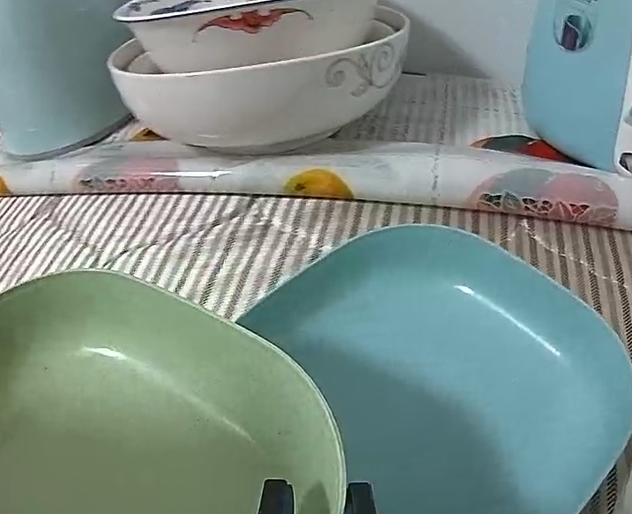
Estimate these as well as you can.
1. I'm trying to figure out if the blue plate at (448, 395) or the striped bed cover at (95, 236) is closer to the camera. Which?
The blue plate is nearer the lens.
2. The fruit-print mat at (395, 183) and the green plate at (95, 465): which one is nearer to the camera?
Closer: the green plate
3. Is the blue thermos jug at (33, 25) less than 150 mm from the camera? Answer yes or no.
no
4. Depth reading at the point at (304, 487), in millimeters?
Close to 125 mm.
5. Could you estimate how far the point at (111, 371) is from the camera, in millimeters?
It's about 167 mm away.
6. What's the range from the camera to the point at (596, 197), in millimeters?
Roughly 260 mm.
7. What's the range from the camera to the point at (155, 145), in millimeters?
It's about 356 mm away.
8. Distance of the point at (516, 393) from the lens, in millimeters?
197 mm or so.
